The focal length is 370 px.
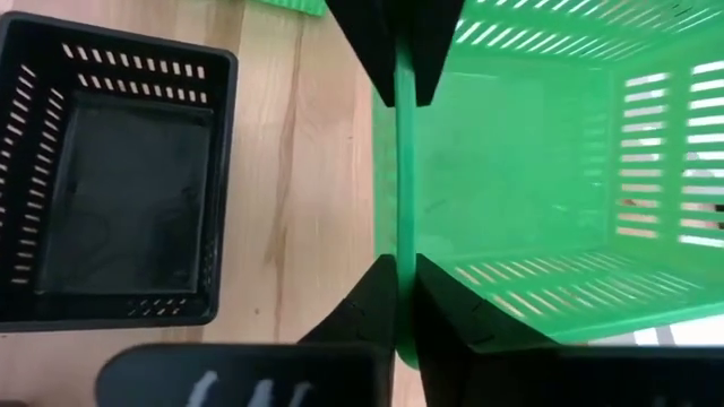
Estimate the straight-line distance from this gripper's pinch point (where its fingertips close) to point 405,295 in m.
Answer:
0.022

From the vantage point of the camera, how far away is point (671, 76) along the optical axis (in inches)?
6.96

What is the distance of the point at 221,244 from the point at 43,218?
10.9 cm

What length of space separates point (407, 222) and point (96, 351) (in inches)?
8.69

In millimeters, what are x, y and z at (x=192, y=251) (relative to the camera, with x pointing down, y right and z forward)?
(29, -108, 232)

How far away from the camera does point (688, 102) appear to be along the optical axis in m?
0.171

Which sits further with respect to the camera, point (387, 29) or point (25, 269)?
point (25, 269)

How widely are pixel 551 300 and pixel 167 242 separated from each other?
0.216 meters

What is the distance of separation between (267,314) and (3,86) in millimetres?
183

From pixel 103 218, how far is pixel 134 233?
20 mm

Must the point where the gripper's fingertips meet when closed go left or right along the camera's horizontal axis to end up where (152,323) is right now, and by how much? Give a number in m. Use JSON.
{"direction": "left", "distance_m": 0.111}

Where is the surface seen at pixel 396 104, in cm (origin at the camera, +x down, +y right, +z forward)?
(-2.3, 0.8, 8.4)

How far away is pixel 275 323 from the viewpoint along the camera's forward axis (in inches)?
9.49

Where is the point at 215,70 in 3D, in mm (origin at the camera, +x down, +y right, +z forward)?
(-81, -90, 220)

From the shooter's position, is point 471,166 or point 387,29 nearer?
point 387,29

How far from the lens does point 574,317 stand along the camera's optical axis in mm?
139

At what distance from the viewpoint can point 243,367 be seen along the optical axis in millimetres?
35

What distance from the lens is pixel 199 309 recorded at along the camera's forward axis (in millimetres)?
186

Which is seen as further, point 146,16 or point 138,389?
point 146,16

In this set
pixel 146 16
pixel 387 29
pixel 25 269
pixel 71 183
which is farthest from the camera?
pixel 146 16

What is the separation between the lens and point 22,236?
0.627 ft

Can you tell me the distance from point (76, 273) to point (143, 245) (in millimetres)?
37

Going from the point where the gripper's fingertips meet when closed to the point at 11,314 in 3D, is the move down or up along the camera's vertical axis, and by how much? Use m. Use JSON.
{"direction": "down", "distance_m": 0.031}

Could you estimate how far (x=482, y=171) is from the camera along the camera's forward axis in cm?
17.0

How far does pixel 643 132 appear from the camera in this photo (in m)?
0.186

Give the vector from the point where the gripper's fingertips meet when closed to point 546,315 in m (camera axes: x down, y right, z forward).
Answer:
(0.024, 0.059, 0.030)

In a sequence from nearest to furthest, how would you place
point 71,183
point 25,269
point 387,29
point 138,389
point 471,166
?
point 138,389 < point 387,29 < point 471,166 < point 25,269 < point 71,183
